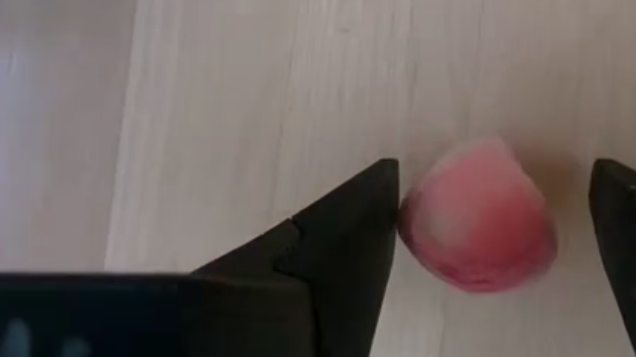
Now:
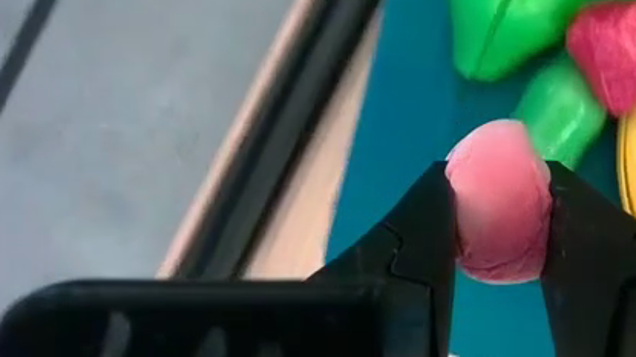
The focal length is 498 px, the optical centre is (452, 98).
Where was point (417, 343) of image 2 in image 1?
on the gripper
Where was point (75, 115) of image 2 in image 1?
out of view
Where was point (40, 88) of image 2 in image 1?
out of view
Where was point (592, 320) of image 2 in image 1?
on the gripper
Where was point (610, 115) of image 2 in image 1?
out of view
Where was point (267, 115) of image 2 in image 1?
out of view
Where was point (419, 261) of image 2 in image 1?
on the gripper
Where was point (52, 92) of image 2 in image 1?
out of view
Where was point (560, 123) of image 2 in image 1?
out of view
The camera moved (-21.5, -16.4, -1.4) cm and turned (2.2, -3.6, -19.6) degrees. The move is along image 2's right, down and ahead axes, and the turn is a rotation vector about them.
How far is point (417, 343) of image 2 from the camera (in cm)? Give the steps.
Same point in image 1: it moves with the camera, so can't triangulate
Estimated depth ≈ 6.3 cm
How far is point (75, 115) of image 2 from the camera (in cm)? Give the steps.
Same point in image 1: out of view, so can't triangulate
Estimated depth ≈ 125.7 cm
